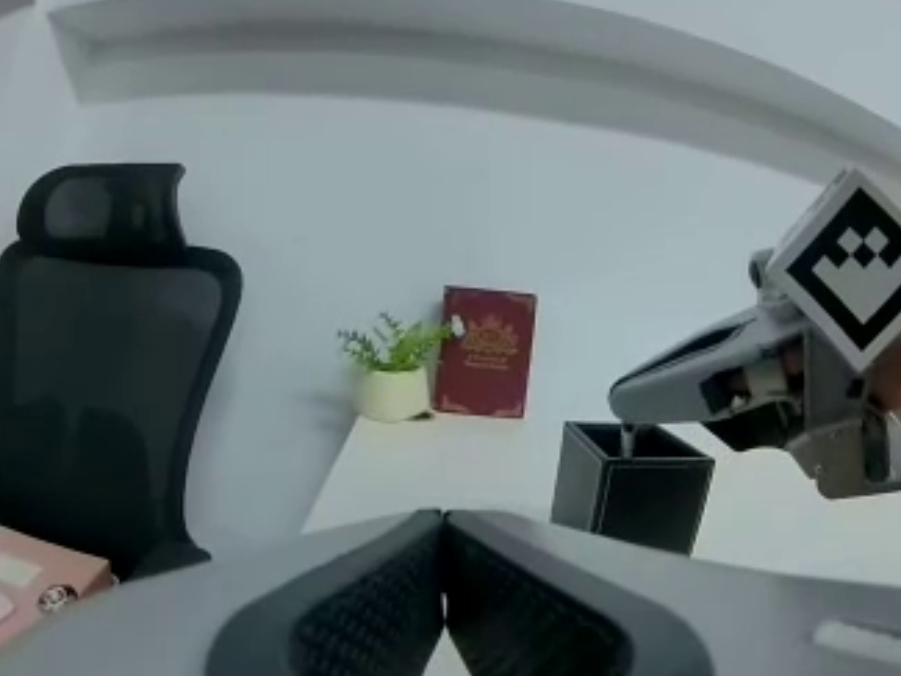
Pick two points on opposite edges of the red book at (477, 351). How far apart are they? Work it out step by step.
Actual span ~ 15.3 cm
Edges: (441, 348), (530, 357)
Span in pixels = sqrt((530 - 441)**2 + (357 - 348)**2) = 89 px
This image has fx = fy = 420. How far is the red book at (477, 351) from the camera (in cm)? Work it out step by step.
Depth = focal length * actual span / span in pixels = 420 * 15.3 / 89 = 72.2 cm
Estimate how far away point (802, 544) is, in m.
0.308
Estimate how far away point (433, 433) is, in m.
0.609
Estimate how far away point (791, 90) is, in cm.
68.5
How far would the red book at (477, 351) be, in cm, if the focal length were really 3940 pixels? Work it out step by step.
Depth = focal length * actual span / span in pixels = 3940 * 15.3 / 89 = 677.3 cm
